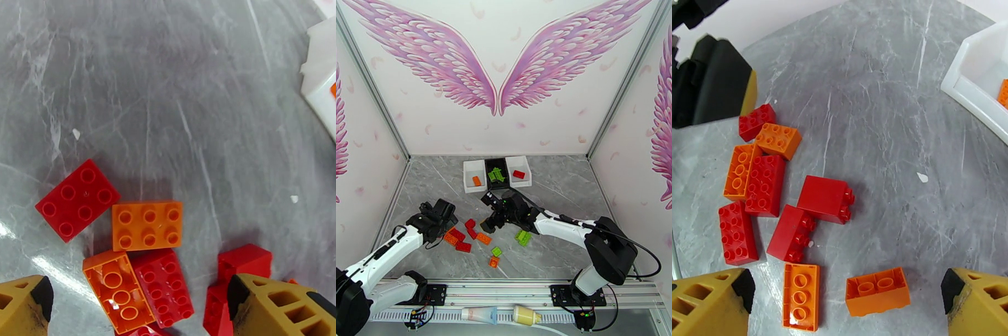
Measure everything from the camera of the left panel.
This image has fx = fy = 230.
fingertips to the orange brick at <118, 292>, forward component along the approach axis only? Approx. 3.4 centimeters
Aligning with the orange brick at <118, 292>. Lateral correction? Vertical correction? Left by 1.9 centimeters; down by 5.6 centimeters
